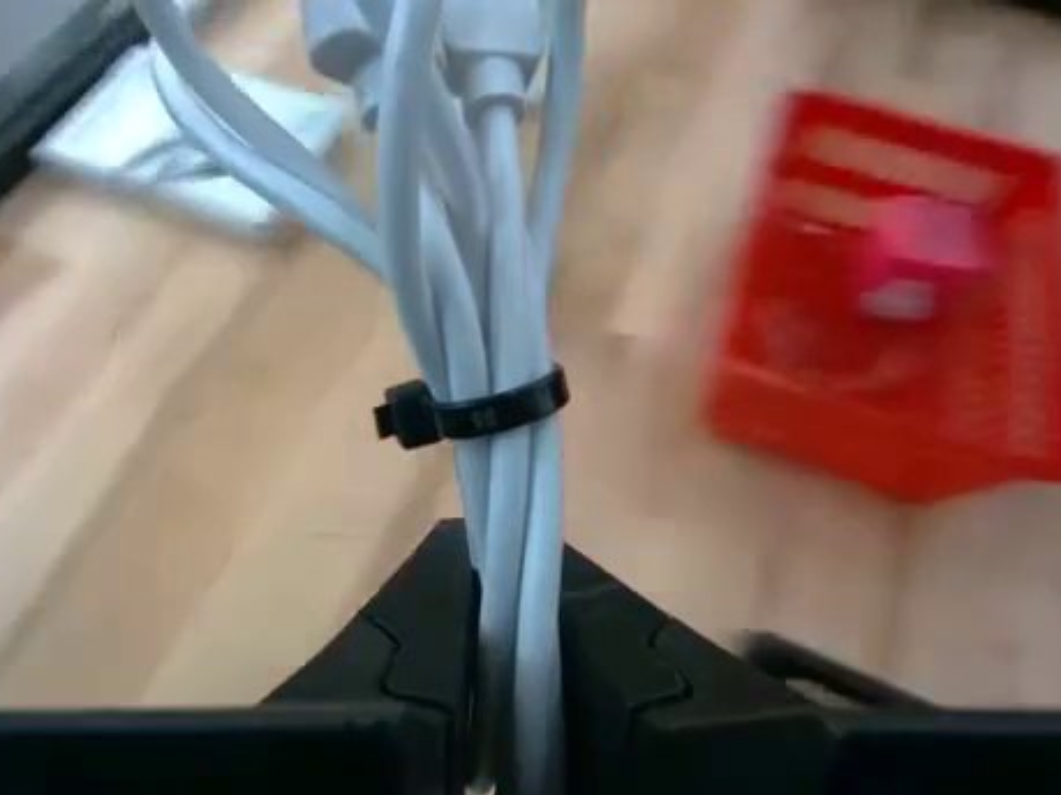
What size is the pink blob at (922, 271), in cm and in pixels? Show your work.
True size ≈ 4.8 cm
Edges: (922, 197), (922, 320)
Size in pixels = 320 − 197 = 123 px
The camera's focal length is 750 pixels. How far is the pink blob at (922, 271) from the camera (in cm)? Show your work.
Depth = focal length × true size / size in pixels = 750 × 4.8 / 123 = 29.3 cm
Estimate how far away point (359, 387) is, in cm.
29.2
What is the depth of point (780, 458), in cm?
27.9
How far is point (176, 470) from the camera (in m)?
0.271
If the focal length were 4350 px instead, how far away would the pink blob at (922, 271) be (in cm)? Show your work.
Depth = focal length × true size / size in pixels = 4350 × 4.8 / 123 = 169.8 cm
